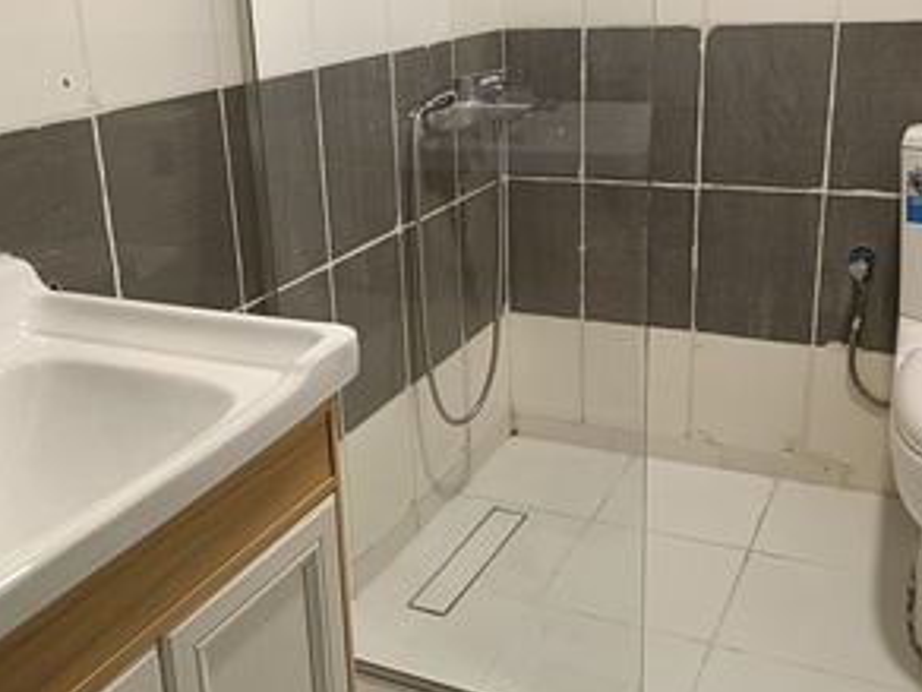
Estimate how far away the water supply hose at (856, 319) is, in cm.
209.2
